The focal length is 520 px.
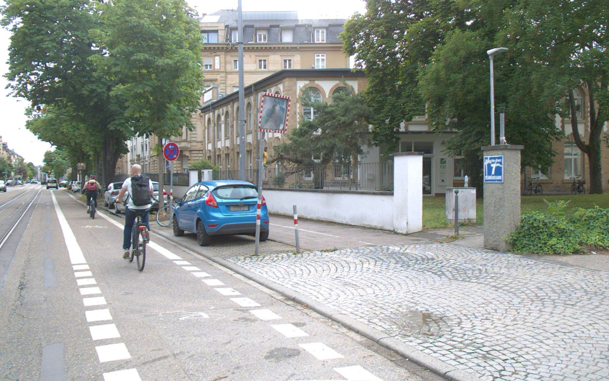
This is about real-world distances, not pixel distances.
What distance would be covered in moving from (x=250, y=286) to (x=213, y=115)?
42484 millimetres

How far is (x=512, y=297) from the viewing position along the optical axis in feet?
22.4

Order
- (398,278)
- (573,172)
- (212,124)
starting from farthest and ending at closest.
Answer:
(212,124) → (573,172) → (398,278)

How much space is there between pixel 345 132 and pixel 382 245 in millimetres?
15940

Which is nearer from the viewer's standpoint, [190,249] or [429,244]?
[429,244]

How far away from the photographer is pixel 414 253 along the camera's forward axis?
33.1ft

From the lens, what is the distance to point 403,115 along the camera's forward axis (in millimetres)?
28504

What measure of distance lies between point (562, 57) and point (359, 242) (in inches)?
356

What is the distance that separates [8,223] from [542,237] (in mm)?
17291

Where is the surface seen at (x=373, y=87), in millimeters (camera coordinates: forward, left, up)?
(27975, -3673, 5263)

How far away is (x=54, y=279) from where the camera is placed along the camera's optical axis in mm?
8043

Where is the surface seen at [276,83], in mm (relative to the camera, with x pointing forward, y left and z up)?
(35417, 1885, 6896)

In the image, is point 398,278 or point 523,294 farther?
point 398,278

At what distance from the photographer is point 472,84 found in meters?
18.7

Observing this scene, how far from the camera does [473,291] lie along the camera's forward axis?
7166 mm

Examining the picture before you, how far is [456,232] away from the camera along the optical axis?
11.8 meters

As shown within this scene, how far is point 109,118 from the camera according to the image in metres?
35.2

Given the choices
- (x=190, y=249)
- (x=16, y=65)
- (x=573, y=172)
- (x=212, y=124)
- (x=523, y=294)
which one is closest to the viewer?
(x=523, y=294)

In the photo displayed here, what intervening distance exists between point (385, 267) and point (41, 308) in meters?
5.13

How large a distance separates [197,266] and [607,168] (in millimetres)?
31981

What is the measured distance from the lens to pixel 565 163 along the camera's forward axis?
34.1 meters

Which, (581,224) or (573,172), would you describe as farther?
(573,172)

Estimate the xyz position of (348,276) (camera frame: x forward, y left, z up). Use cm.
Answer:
(849, -71, -132)
